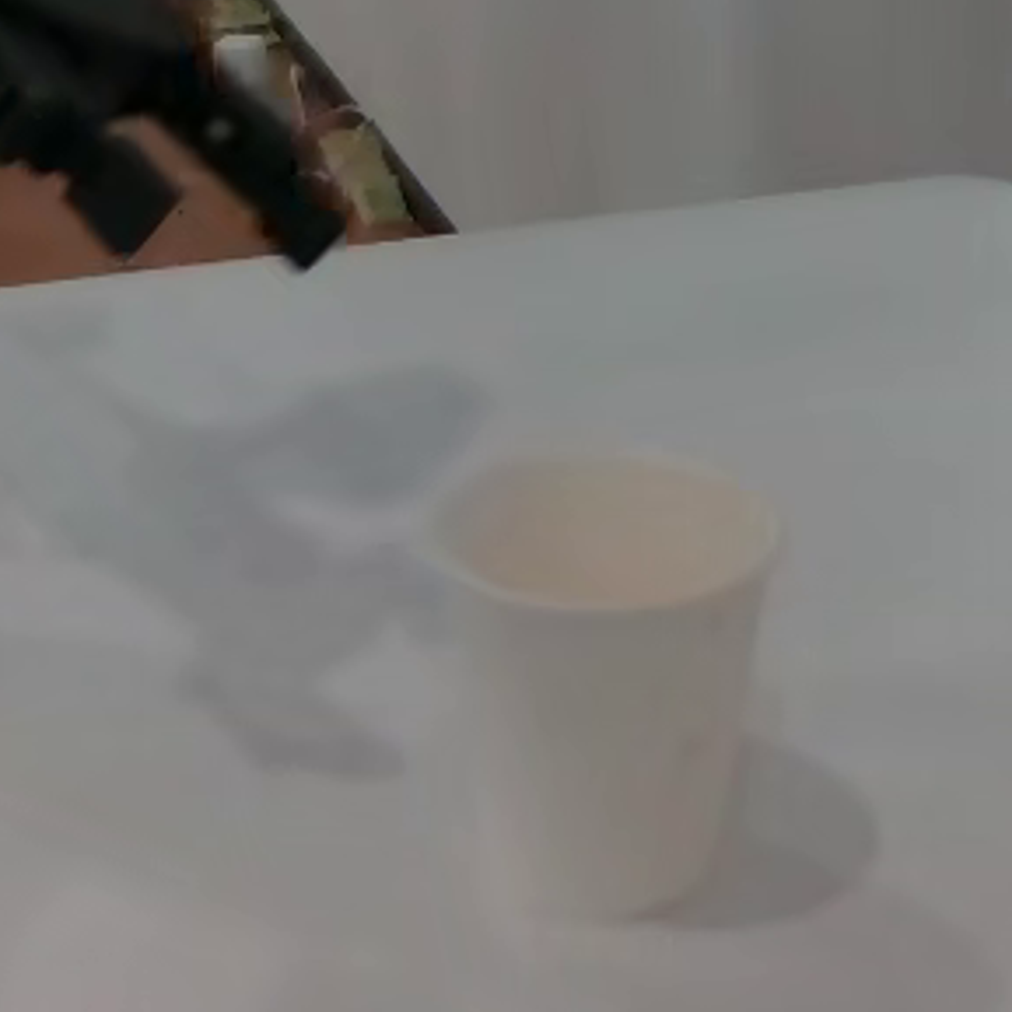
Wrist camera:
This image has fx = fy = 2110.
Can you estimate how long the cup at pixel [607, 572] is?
Looks like 9.2 cm.
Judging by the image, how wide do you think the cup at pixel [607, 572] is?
Somewhere near 5.5 cm.
